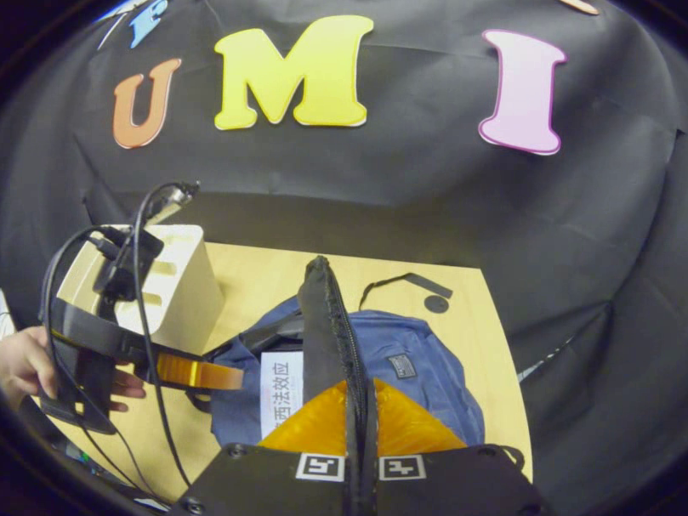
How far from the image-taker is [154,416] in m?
0.345

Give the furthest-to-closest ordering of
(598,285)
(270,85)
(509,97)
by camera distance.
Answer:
(598,285) → (270,85) → (509,97)

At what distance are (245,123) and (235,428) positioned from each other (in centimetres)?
70.6

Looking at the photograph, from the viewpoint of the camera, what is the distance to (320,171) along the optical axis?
0.602m

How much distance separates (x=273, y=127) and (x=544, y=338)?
3.617 ft

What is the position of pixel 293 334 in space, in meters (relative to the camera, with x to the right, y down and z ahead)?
(-0.087, 0.146, 0.459)

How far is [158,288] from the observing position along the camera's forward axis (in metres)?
0.413

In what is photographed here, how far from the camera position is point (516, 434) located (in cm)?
32.8

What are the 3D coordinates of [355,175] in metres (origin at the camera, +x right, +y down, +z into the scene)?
(0.023, -0.206, 0.592)

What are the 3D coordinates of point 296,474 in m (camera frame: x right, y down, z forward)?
(-0.015, 0.068, 0.055)

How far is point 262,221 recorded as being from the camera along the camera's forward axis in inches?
28.42

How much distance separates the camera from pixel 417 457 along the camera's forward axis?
0.201 ft

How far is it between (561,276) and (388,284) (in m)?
0.504

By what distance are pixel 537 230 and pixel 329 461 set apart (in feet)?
2.316

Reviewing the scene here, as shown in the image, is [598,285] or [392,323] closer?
[392,323]

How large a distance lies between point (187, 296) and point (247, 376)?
0.192 m

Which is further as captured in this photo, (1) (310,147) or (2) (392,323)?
(1) (310,147)

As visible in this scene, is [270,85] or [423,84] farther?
[270,85]

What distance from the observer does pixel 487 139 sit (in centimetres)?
46.1

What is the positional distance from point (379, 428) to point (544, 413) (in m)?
1.132

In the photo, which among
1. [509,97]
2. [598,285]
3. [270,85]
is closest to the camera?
[509,97]

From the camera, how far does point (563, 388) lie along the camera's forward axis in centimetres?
66.7

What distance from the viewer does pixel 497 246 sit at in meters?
0.627
